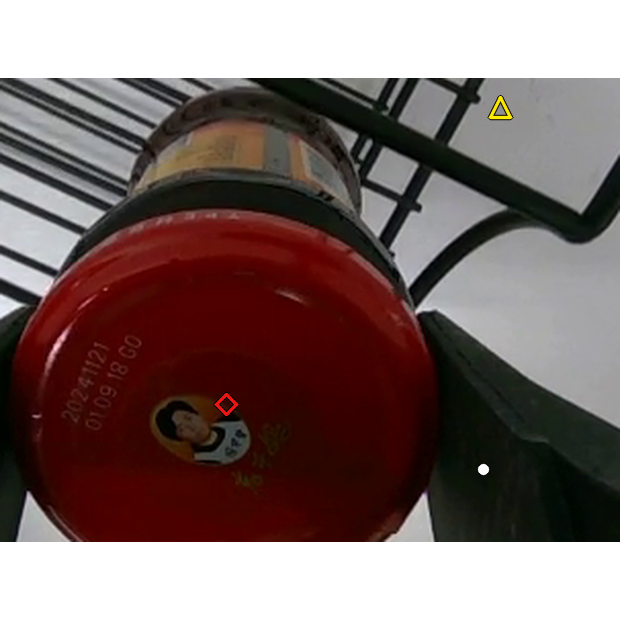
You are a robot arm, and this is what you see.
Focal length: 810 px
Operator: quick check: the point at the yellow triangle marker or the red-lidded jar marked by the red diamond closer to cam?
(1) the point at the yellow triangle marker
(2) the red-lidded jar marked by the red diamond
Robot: 2
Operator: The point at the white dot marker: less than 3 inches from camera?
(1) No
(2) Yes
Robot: 1
